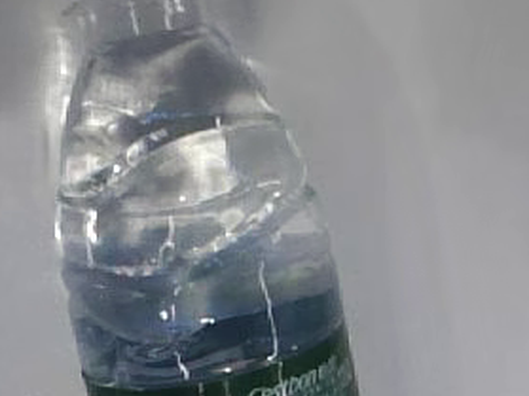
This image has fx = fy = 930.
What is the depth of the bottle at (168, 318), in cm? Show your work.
Physical span ~ 5.8 cm
Edge pixels: (76, 338), (339, 282)
Apparent span = sqrt((339 - 76)**2 + (338 - 282)**2) = 269 px
Depth = focal length * physical span / apparent span = 930 * 5.8 / 269 = 20.1 cm
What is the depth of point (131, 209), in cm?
18.6
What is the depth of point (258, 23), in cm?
23.1
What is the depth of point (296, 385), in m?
0.191
